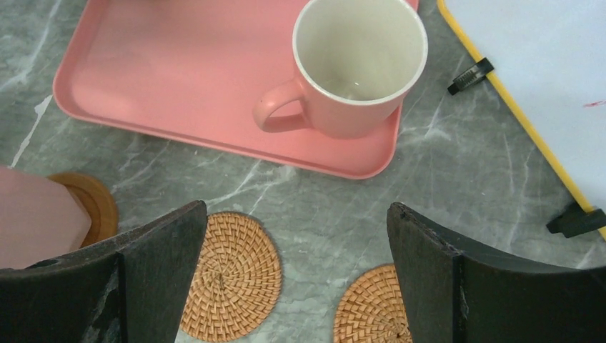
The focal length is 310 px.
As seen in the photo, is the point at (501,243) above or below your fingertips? below
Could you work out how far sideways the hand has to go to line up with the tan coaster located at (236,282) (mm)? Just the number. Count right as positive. -52
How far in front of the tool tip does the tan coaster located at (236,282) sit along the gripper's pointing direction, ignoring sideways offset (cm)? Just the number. 0.9
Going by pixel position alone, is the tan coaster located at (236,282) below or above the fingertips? below
